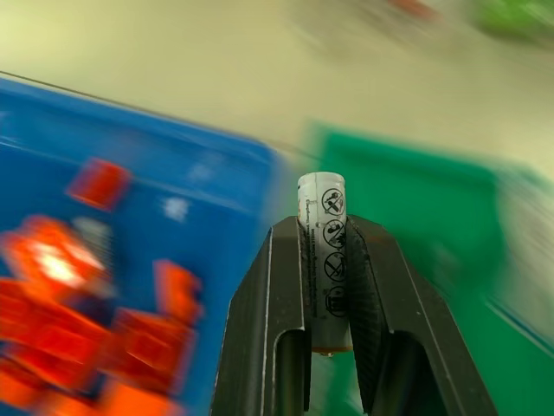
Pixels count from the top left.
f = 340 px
- depth at pixel (351,309): 3.0 in
- depth at pixel (342,196): 3.6 in
- depth at pixel (86,243): 7.9 in
- depth at pixel (102,315): 7.3 in
- depth at pixel (340,237): 3.4 in
